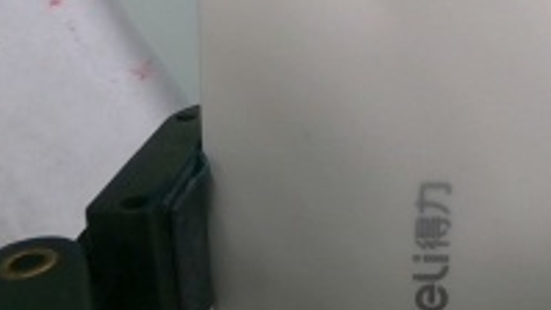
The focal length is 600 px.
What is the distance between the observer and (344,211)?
0.08 meters

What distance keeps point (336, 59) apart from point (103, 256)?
0.119 feet

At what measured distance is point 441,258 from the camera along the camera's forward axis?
79 millimetres

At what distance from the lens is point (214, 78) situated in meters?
0.08

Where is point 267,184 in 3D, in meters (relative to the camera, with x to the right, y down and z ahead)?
(-0.001, 0.004, 0.083)

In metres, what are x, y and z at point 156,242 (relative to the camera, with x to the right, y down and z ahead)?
(-0.013, 0.010, 0.074)

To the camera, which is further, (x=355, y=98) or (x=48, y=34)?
(x=48, y=34)

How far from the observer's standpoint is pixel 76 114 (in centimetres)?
22.4

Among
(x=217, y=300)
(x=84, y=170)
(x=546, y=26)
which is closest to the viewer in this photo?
(x=546, y=26)

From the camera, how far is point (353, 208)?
3.16 inches

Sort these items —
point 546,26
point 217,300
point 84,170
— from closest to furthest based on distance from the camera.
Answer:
point 546,26 → point 217,300 → point 84,170

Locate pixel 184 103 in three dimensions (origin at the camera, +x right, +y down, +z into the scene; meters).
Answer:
(-0.034, -0.020, 0.241)

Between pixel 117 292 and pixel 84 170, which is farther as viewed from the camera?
pixel 84 170

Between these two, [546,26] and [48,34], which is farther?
[48,34]

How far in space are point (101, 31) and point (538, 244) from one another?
208 millimetres

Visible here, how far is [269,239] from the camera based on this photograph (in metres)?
0.09

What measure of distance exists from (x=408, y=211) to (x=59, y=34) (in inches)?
7.71

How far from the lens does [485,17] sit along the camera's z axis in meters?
0.07

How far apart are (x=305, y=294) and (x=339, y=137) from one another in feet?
0.08

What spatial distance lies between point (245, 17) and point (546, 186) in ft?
0.15

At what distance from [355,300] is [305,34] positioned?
0.121 feet

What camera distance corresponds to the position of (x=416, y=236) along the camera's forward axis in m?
0.08

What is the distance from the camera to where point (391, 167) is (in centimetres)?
7.8
